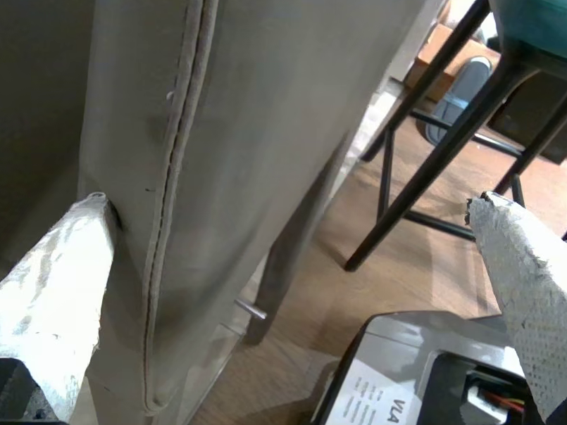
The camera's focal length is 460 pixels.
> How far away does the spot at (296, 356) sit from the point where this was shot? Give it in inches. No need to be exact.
~34 in
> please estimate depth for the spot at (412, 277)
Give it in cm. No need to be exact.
~111 cm
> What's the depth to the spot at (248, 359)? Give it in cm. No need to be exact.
~83 cm
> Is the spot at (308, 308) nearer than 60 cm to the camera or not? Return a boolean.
False
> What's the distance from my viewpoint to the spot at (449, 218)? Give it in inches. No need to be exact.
~52 in
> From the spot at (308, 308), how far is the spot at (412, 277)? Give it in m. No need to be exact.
~0.30 m
